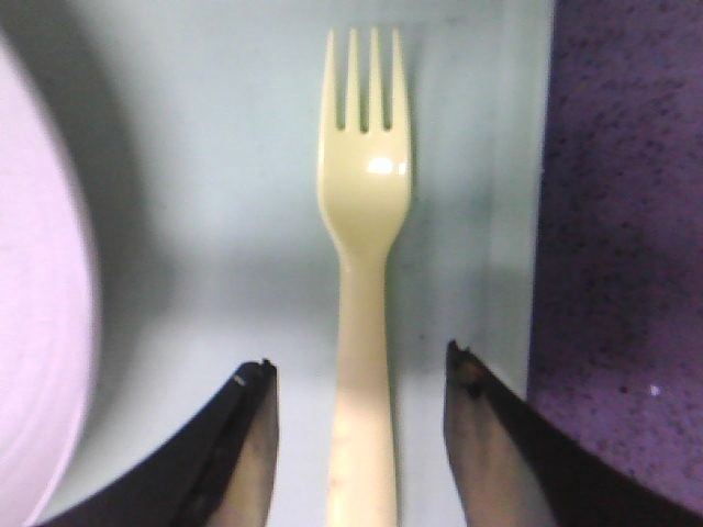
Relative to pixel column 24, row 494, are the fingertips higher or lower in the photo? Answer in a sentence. The fingertips are higher in the photo.
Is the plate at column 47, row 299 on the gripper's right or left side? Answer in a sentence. Aligning the TCP with the plate at column 47, row 299 requires a shift to the left.
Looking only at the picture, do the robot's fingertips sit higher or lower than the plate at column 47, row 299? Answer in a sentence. The robot's fingertips are lower in the picture.
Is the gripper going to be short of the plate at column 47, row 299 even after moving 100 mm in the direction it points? no
